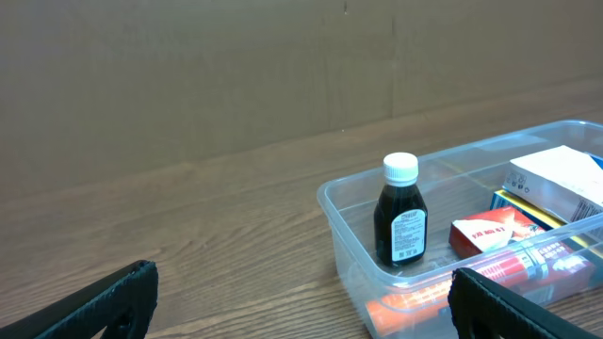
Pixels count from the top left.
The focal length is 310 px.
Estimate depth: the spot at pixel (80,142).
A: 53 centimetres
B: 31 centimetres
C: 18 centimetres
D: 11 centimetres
A

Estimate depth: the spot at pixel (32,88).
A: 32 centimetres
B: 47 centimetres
B

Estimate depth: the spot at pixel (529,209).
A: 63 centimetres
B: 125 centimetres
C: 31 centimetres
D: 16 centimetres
C

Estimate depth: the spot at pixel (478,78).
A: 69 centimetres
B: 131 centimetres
A

